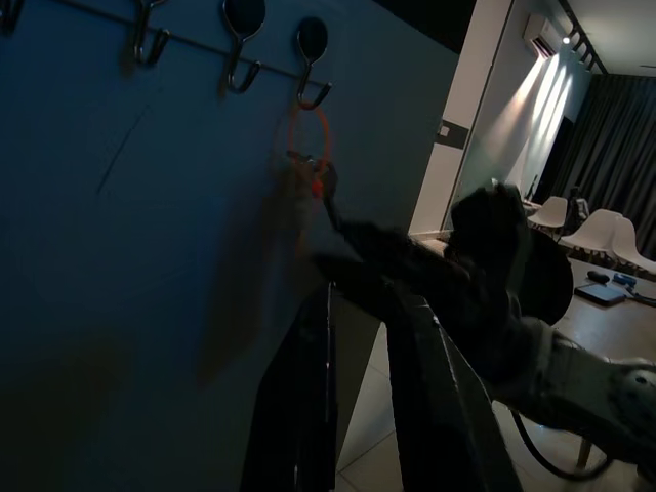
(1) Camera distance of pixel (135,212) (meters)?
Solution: 0.208 m.
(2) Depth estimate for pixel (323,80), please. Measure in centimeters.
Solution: 25.9 cm.
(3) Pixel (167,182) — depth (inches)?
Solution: 8.4 in.
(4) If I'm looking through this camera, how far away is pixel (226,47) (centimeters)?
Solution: 20.7 cm.
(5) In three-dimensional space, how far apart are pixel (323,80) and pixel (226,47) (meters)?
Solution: 0.071 m.
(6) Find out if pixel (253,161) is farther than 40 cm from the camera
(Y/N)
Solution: N.
